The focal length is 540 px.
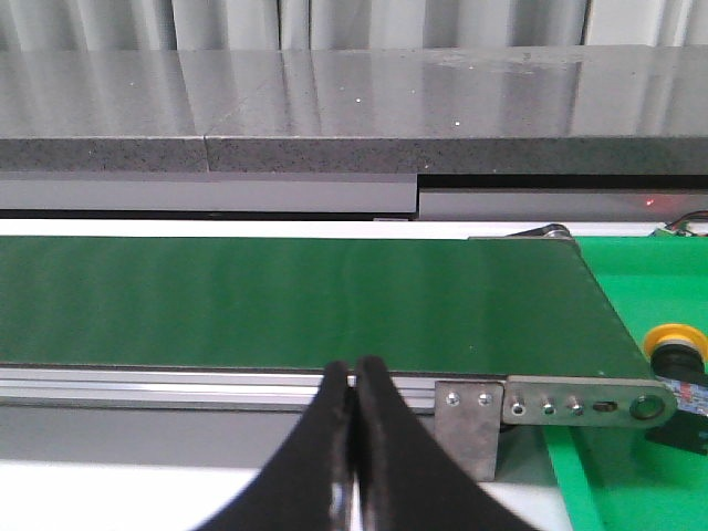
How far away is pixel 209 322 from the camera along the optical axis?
12.57 inches

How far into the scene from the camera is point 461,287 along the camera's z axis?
0.346 meters

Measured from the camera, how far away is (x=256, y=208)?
60.5cm

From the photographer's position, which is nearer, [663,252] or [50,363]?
[50,363]

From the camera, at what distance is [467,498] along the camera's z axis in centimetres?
6.6

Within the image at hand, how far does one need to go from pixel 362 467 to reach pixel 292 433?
0.015 meters

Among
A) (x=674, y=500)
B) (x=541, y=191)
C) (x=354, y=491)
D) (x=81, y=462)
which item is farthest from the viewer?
(x=541, y=191)

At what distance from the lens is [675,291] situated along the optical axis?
45.9 centimetres

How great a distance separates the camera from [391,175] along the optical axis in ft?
1.895

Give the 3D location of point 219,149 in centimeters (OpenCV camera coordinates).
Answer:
(-13.5, -10.6, 56.4)

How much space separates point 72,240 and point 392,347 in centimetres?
27.2

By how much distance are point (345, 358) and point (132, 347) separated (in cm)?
11.8

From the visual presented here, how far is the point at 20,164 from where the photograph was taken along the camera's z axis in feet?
1.925

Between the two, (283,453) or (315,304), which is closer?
(283,453)

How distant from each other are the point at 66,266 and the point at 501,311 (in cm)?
29.5

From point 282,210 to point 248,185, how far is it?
1.82 inches

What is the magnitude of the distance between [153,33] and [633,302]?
3.362 feet

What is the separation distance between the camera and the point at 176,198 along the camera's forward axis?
0.605 meters

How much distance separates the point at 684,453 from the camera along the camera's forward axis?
0.312 metres

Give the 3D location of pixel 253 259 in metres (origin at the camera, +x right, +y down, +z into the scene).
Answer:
(-0.068, 0.005, 0.385)

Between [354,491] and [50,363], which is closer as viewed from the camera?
[354,491]

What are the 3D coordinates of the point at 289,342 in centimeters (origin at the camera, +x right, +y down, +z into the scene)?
(-3.4, 5.0, 30.2)

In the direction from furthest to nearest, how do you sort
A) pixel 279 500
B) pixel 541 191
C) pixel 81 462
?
pixel 541 191 > pixel 81 462 > pixel 279 500
